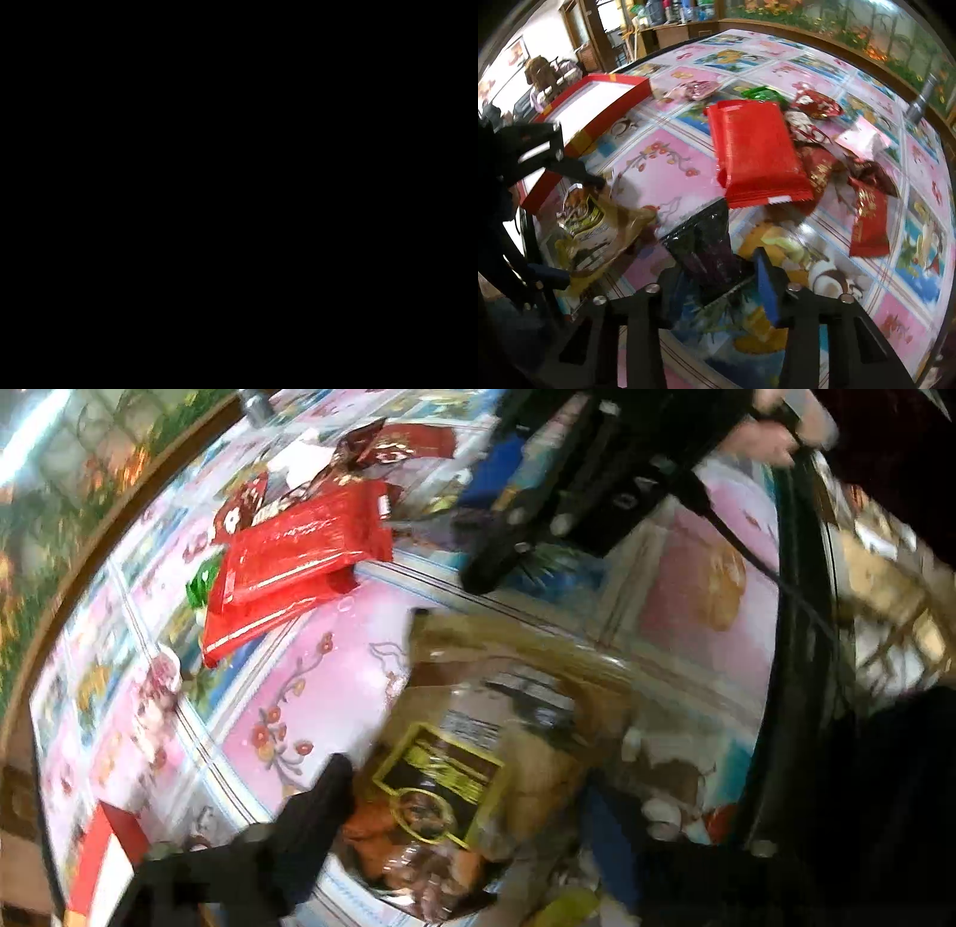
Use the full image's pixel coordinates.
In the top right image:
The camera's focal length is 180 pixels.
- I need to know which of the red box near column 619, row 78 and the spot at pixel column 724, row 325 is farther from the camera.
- The red box near column 619, row 78 sits farther back.
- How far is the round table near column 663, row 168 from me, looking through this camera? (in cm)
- I'd say 16.6cm.
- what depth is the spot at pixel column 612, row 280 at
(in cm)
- The spot at pixel column 612, row 280 sits about 12.1cm away.
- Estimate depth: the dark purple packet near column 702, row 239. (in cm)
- 9.0cm or so.
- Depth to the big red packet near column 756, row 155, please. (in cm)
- 12.9cm from the camera.
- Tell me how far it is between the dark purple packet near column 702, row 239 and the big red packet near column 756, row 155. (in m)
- Best guess: 0.075m.
